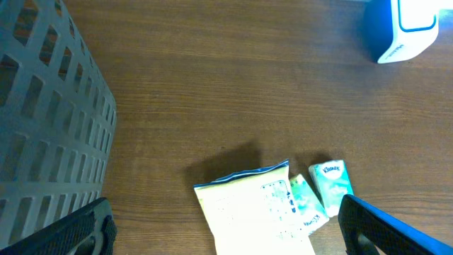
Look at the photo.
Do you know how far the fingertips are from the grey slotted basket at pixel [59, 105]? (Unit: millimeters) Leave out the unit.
174
